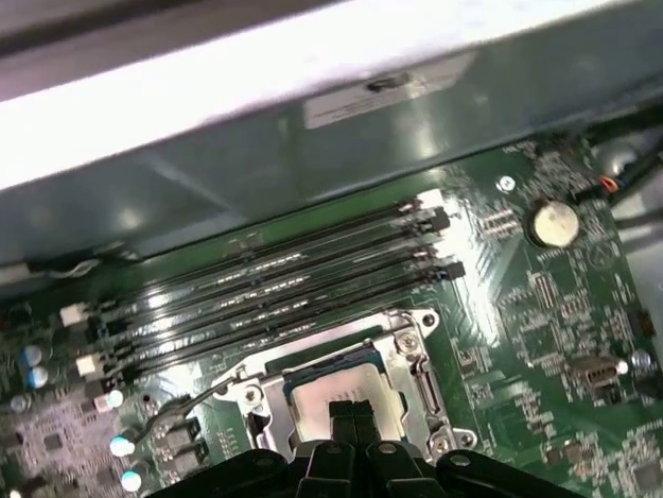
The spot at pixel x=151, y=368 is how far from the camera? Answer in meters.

0.177 meters.

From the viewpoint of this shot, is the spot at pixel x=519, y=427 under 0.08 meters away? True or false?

False.

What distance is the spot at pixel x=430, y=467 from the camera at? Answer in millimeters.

104 millimeters.

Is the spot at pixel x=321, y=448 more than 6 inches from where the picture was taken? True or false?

False.

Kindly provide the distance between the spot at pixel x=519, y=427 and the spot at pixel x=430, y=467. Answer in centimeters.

10.4 centimeters.

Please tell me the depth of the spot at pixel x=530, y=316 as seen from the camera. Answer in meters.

0.188 meters.

